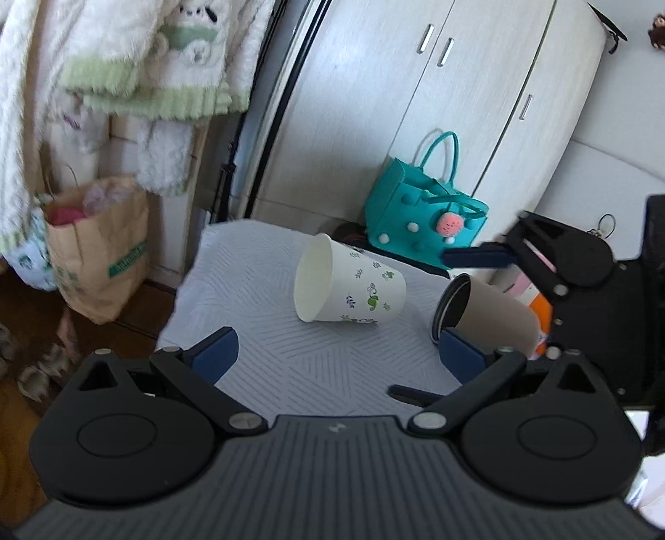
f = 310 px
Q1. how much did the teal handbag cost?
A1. I can't tell the handbag's price from a photo.

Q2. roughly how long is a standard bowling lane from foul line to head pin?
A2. About 18 m (60 ft)

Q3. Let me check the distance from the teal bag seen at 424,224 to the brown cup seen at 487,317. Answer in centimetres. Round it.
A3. 52 centimetres.

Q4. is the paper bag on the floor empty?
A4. No, there are things sticking out of the top of it.

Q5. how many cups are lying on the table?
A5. Two cups

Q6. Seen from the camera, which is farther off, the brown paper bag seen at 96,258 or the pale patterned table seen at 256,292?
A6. The brown paper bag.

